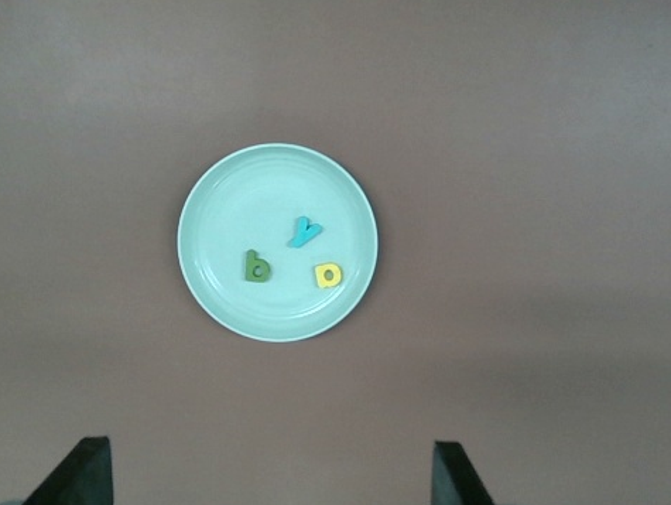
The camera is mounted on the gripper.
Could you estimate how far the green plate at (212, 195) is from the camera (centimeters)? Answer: 54.2
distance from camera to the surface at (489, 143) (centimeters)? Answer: 54.8
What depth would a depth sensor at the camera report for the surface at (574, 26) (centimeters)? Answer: 53.0
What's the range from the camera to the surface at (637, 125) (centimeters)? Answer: 54.6
